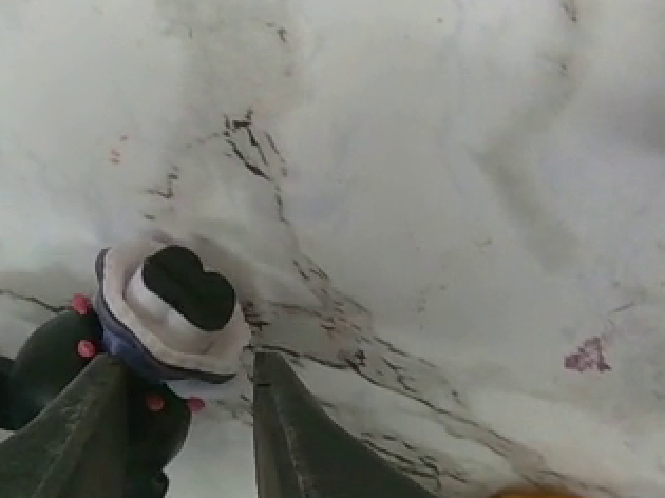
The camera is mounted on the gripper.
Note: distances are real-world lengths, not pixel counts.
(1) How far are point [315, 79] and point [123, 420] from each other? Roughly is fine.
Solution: 0.06 m
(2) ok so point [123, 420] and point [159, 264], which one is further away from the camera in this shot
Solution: point [159, 264]
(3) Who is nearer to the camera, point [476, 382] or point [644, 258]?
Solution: point [644, 258]
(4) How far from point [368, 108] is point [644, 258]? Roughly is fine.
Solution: 0.05 m
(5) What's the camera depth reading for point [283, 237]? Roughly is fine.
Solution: 0.15 m
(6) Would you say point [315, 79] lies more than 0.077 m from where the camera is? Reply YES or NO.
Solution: YES
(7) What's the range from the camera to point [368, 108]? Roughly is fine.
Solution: 0.13 m
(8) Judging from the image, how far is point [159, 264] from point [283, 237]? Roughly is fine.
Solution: 0.02 m
